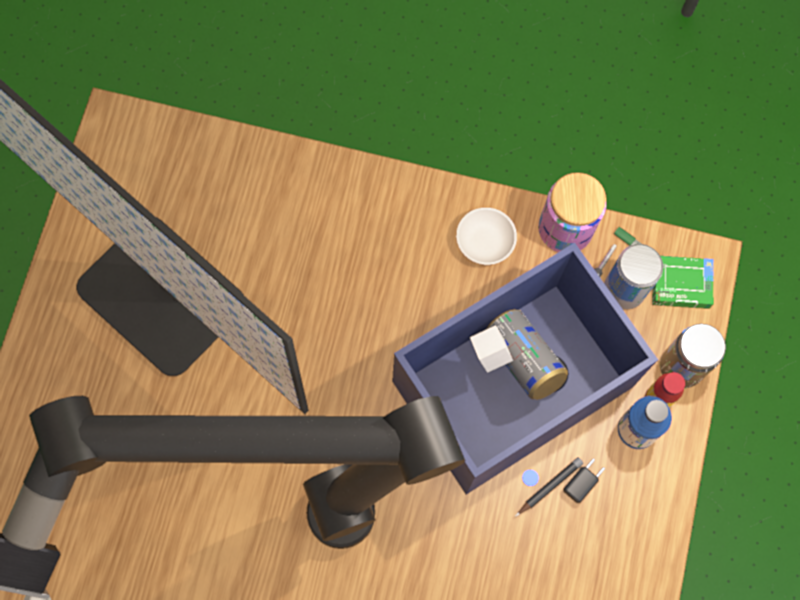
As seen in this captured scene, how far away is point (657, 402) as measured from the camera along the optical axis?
1.72 m

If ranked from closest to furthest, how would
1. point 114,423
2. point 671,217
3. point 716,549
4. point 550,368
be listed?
point 114,423 < point 550,368 < point 716,549 < point 671,217

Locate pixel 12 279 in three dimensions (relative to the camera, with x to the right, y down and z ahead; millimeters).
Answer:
(-812, -43, 2618)

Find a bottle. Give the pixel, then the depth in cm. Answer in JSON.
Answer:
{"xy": [667, 388], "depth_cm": 176.3}

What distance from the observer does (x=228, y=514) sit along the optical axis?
5.899 feet

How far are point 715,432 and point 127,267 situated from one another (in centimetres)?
129.1

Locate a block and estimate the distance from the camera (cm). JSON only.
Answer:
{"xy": [491, 349], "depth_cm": 173.2}

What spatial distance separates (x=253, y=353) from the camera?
1.60 m

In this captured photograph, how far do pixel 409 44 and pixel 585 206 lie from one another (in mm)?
1110

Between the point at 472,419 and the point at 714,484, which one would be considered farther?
the point at 714,484

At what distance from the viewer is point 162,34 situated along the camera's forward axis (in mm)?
2791

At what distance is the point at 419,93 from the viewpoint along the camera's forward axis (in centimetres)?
276.4

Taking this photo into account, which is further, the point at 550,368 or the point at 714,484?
the point at 714,484

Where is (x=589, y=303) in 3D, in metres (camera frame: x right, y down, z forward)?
(0.274, 0.005, 1.807)

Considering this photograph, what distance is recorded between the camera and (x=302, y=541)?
5.871 feet

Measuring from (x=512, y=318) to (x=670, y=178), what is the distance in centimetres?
106.4

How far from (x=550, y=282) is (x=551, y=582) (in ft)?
1.43

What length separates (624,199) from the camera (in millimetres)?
2702

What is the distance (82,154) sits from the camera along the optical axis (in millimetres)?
1403
